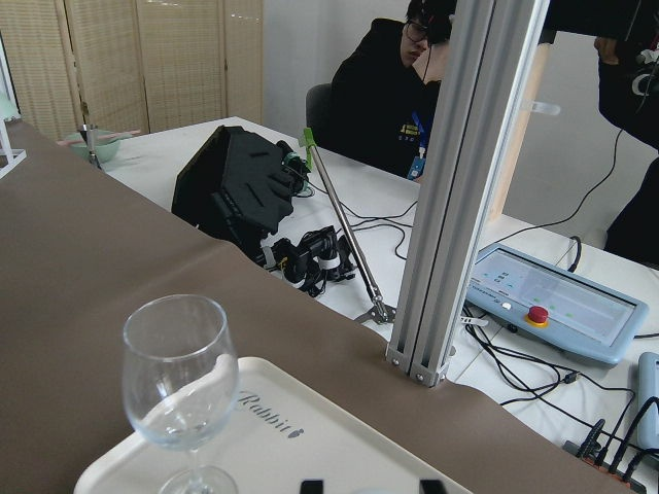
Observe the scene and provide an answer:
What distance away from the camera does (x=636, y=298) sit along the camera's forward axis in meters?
0.89

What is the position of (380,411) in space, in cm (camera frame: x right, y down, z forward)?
(5.2, 17.4, 49.8)

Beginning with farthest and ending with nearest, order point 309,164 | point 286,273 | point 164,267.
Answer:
point 309,164, point 286,273, point 164,267

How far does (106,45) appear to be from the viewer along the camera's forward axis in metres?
1.74

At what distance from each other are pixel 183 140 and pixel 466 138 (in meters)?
1.20

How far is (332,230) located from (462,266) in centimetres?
40.4

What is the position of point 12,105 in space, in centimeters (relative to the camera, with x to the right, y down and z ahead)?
(-64.2, -28.3, 95.7)

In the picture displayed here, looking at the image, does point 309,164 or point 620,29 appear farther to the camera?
point 309,164

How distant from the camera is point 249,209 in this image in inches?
33.38

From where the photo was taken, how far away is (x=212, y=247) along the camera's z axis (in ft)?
2.45

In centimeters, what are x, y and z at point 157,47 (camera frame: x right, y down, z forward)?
(-72.7, -82.7, 198.9)

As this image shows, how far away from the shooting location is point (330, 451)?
1.489 ft

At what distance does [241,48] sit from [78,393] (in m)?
2.17

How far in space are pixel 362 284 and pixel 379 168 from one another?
2.105 ft

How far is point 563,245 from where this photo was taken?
105.4 centimetres

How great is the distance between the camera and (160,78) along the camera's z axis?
2.05 meters

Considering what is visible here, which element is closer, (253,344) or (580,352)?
(253,344)

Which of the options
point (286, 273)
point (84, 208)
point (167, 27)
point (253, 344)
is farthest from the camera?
point (167, 27)

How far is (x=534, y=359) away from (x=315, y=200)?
633 millimetres

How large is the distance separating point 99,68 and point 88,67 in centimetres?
6.7

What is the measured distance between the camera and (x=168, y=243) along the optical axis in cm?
75.4

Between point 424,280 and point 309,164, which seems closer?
point 424,280

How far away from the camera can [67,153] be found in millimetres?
1031
